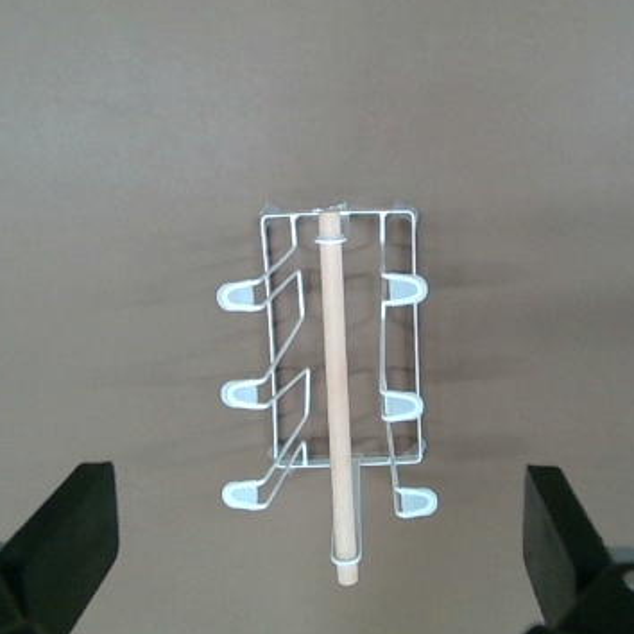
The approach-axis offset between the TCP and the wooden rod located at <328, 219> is 0.271 m.
